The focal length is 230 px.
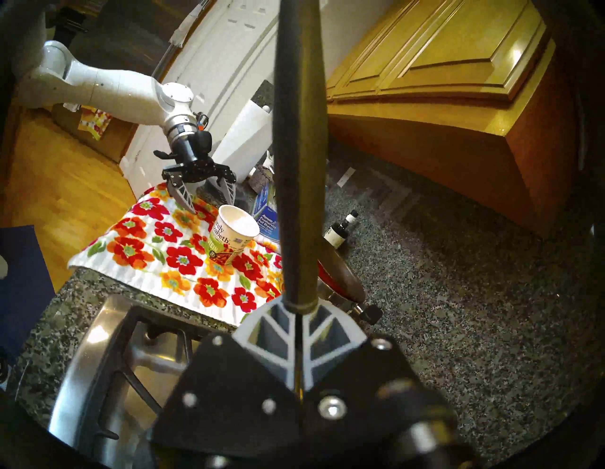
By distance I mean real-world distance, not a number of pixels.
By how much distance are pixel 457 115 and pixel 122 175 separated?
2.491 meters

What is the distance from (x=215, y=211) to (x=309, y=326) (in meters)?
0.544

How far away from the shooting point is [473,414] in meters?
0.315

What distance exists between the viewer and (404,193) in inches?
30.16

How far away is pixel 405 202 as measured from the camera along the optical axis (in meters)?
0.740

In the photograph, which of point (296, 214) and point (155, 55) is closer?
point (296, 214)

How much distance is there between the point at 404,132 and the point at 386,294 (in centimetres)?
42.4

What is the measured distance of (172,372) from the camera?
240 mm

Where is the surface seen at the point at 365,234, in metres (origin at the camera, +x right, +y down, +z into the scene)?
(0.242, 0.008, 0.827)

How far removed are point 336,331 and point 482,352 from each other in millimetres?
470

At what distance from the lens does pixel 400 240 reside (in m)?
0.679

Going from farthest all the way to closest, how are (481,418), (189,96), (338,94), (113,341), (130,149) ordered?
(130,149), (338,94), (189,96), (481,418), (113,341)

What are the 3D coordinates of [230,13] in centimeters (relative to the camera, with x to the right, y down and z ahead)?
(-51.9, -166.8, 145.5)

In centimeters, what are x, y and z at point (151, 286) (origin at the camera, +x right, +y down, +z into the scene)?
(-20.8, 7.6, 30.5)

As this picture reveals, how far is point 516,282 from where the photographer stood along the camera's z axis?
37.3 cm

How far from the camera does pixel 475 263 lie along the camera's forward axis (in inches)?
18.31

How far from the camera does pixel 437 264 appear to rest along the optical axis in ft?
1.776

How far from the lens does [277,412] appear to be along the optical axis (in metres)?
0.051

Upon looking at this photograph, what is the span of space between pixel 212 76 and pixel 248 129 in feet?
3.620

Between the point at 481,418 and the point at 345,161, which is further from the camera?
the point at 345,161

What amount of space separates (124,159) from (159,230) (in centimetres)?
216.5

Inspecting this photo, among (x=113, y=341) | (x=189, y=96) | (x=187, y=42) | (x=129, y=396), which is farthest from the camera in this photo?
(x=187, y=42)

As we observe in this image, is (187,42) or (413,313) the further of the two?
(187,42)
